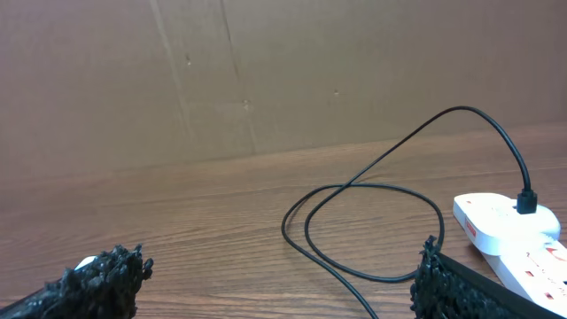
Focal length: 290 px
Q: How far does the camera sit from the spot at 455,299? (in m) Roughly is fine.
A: 0.08 m
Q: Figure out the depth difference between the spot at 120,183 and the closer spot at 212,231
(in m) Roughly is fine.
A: 0.23 m
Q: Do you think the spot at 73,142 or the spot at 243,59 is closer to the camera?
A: The spot at 243,59
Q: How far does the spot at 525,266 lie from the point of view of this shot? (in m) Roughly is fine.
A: 0.26 m
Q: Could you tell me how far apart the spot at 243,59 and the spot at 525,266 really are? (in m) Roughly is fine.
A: 0.54 m
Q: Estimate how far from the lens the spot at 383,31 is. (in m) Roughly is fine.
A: 0.53 m
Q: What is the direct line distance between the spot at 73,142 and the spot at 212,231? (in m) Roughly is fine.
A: 0.54 m
